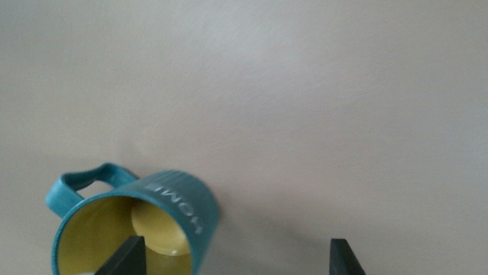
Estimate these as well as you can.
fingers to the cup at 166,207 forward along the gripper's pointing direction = 2.9 centimeters.
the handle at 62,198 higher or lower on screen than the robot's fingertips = Higher.
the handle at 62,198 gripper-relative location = Left 12.4 centimeters; up 0.8 centimeters; forward 5.0 centimeters.
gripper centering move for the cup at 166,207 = Left 4.7 centimeters; up 1.0 centimeters.
